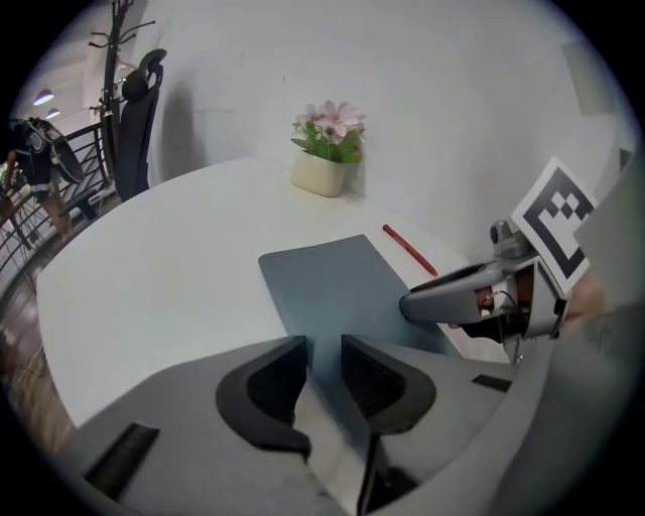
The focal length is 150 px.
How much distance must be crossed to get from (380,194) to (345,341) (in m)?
0.43

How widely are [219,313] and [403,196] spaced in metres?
0.48

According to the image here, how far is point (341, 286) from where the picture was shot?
14.2cm

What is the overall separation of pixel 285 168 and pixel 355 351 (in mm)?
489

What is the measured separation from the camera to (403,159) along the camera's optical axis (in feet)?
1.11

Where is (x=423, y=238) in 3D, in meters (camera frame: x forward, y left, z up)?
(0.371, -0.268, 0.055)

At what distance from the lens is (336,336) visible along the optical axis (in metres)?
0.12

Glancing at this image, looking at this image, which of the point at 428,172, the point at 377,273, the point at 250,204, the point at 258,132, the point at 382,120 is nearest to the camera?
the point at 377,273

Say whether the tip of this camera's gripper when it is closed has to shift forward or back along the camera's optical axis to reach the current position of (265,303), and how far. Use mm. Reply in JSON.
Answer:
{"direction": "forward", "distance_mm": 20}

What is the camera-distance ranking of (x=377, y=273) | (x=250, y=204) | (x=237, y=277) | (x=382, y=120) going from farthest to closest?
(x=382, y=120) > (x=250, y=204) > (x=377, y=273) > (x=237, y=277)

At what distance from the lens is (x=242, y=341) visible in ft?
0.34

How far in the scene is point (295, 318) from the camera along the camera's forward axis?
4.59 inches

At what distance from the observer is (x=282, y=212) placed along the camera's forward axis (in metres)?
0.24

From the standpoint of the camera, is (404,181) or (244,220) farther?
(404,181)

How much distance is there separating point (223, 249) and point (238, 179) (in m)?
0.22

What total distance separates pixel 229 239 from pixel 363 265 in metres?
0.16

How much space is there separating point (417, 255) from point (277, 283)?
26.7 centimetres

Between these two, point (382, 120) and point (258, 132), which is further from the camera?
point (258, 132)

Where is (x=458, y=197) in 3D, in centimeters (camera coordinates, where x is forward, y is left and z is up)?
(33.9, -38.1, 17.7)

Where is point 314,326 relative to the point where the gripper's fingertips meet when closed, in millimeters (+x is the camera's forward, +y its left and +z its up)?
(7, 16, -1)

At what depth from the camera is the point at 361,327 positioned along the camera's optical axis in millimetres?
124

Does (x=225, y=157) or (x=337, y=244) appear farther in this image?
(x=225, y=157)

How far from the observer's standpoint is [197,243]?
0.486 feet

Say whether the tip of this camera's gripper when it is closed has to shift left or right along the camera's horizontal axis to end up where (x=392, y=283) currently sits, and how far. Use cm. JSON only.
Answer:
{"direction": "right", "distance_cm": 6.7}

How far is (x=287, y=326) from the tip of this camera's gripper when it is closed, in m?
0.04

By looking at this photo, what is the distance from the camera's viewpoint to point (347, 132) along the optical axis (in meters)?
0.24

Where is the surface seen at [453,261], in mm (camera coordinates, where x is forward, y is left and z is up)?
(344, -347, -8)
